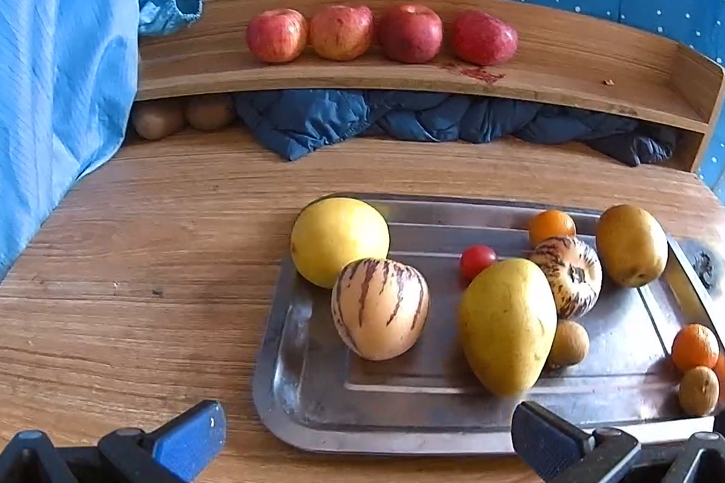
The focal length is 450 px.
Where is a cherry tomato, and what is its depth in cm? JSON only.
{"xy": [471, 257], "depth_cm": 29.1}
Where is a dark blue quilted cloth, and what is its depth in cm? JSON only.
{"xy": [291, 122], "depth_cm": 40.5}
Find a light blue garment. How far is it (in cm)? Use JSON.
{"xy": [38, 103], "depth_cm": 30.2}
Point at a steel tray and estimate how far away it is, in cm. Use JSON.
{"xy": [319, 396], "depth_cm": 23.7}
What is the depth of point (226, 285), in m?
0.29
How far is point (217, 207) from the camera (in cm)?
35.4
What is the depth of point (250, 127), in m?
0.43
